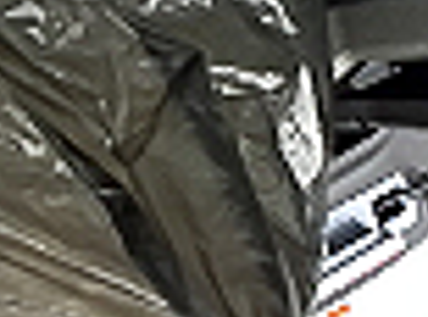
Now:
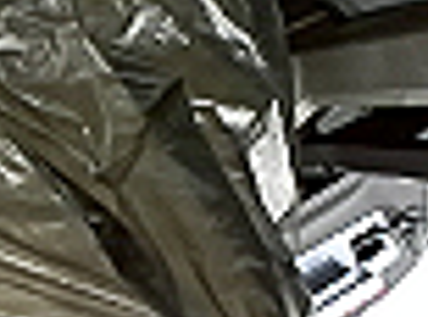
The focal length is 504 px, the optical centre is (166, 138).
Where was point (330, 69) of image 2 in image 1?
[367, 24]
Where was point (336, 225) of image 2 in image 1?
[358, 186]
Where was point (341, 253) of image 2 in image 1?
[363, 214]
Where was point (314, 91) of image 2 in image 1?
[352, 42]
